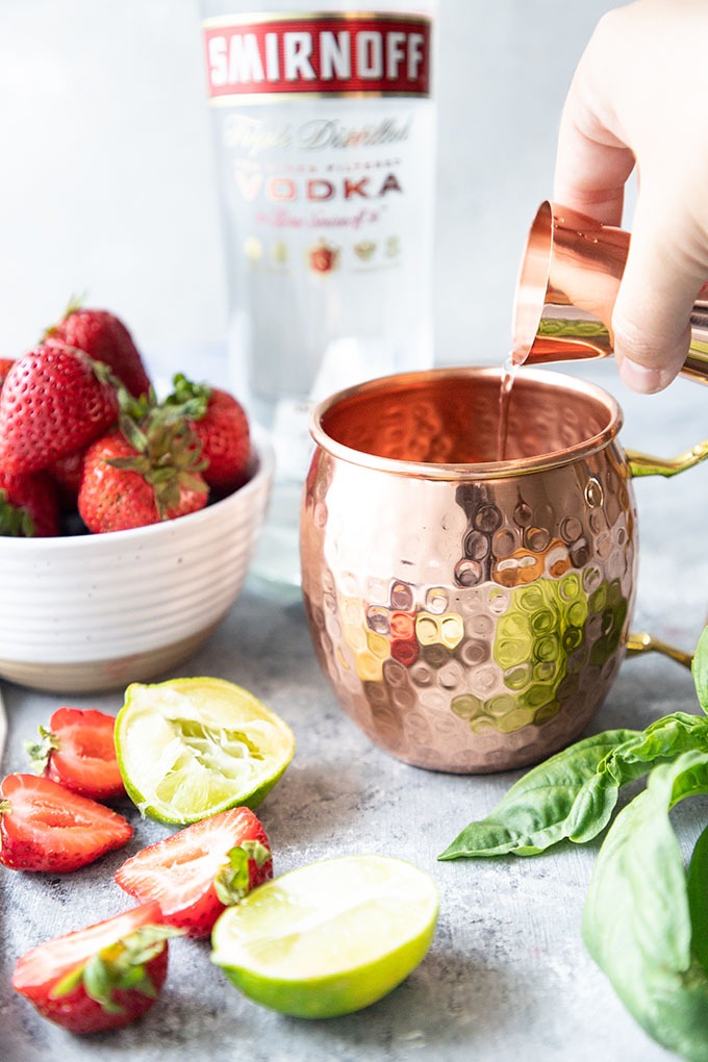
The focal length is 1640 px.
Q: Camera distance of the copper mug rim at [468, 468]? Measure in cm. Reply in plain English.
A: 41.4 centimetres from the camera.
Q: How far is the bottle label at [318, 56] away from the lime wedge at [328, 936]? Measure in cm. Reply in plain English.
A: I'd say 31.1 centimetres.
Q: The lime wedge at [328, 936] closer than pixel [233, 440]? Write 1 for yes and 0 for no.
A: 1
